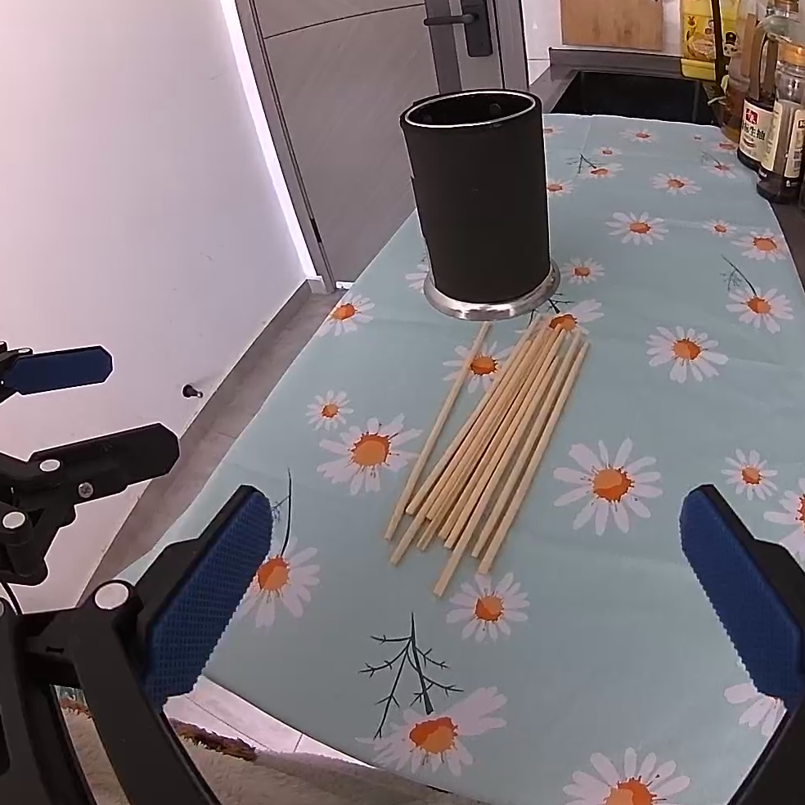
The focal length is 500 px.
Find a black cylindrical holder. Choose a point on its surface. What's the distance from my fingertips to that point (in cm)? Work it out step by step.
Where the fingertips would meet: pixel (476, 492), depth ≈ 12.9 cm
Black cylindrical holder: pixel (475, 148), depth ≈ 32.1 cm
Forward = object depth - fingertip depth = 32.1 - 12.9 = 19.2 cm
Right of the fingertips ≈ 0.1 cm
Down from the fingertips ≈ -17.6 cm
Total distance = sqrt(forward^2 + right^2 + down^2) = sqrt(19.2^2 + 0.1^2 + (-17.6)^2) = 26.0 cm
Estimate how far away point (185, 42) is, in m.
1.157
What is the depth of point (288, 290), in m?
1.919
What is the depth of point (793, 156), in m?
0.471
